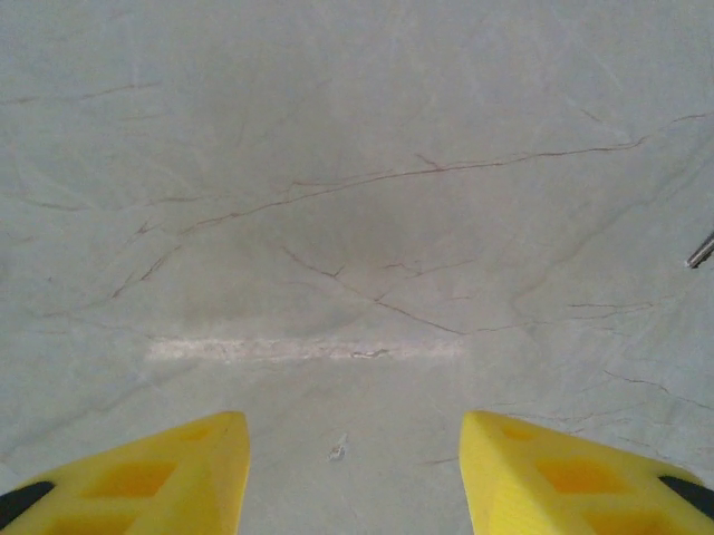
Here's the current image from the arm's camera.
I want to know how far the key near (701, 250) is from the spot at pixel (48, 70). Answer in a sentence.
=> A straight line from the key near (701, 250) to the spot at pixel (48, 70) would be 18.7 centimetres long.
How much distance separates the camera from the spot at pixel (233, 424)? Answer in a sentence.
=> The distance from the camera to the spot at pixel (233, 424) comes out to 8.3 centimetres.
What is the distance between the camera and the key near (701, 250)? Answer in a sentence.
=> From the viewpoint of this photo, the key near (701, 250) is 14.0 centimetres away.
In this photo, does the spot at pixel (432, 250) lie less than 29 centimetres from the point the shot was taken from? Answer yes or no.
=> Yes.
